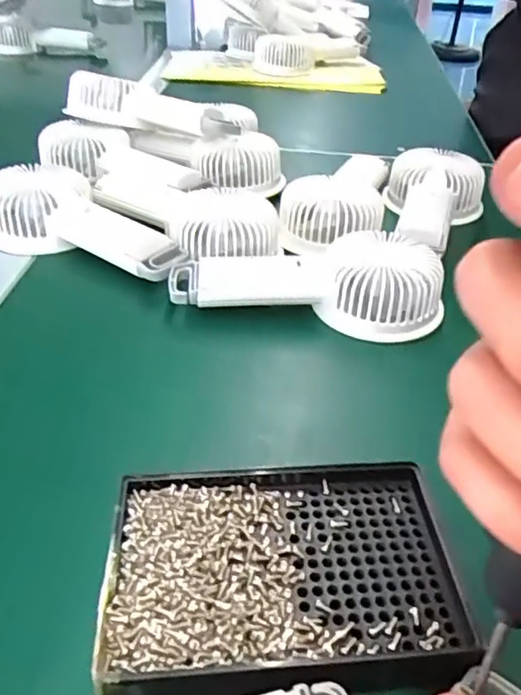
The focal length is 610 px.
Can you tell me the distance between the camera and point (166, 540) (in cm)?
25.1

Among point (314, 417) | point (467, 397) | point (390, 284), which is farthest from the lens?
point (390, 284)

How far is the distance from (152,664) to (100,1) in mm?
1361

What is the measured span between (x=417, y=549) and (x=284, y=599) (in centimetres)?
6.3

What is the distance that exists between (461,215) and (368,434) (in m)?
0.287

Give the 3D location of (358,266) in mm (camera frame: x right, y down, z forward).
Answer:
(65, -53, 401)

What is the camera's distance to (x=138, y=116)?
56.7 cm

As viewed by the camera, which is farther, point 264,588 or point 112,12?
point 112,12

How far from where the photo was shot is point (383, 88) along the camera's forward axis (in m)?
0.832

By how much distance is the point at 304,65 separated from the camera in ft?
2.821

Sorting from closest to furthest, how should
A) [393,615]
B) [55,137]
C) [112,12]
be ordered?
[393,615], [55,137], [112,12]

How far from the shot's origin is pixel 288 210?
0.483 meters

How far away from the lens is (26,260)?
18.27 inches

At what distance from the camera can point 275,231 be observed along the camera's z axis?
1.558ft

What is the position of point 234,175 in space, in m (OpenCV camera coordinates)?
(-0.023, -0.150, 0.536)

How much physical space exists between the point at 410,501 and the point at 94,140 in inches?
16.79

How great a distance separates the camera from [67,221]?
0.454 m

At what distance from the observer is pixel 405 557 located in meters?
0.257

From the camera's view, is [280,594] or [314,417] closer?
[280,594]

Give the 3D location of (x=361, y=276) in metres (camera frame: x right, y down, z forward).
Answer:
(0.065, -0.046, 0.396)

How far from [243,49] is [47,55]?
0.304 m

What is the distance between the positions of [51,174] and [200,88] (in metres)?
0.427

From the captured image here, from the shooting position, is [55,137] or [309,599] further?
[55,137]
